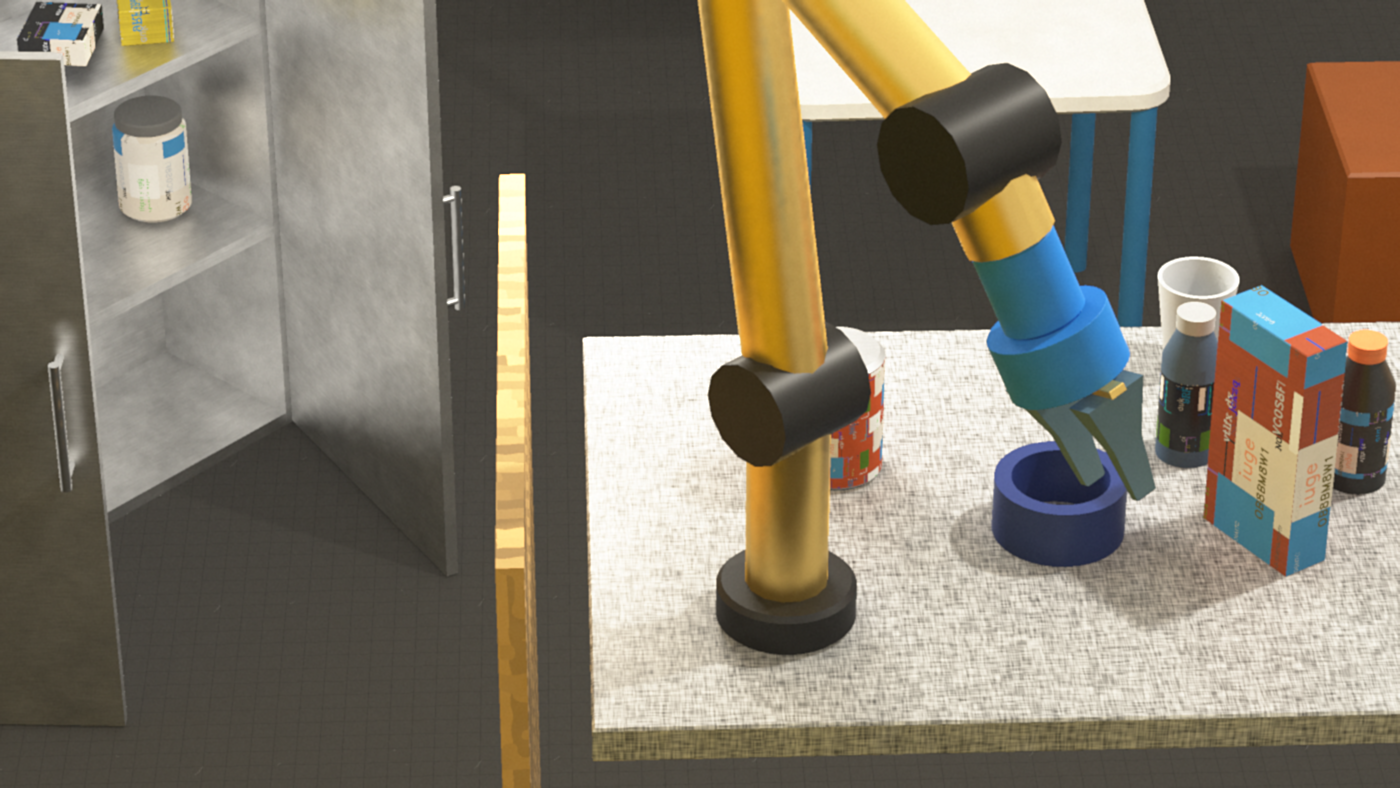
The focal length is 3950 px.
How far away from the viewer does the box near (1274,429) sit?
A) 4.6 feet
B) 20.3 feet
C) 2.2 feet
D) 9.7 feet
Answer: D
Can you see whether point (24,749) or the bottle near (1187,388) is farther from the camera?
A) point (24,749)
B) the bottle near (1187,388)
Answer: A
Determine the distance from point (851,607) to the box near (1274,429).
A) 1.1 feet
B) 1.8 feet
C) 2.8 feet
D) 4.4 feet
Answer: A
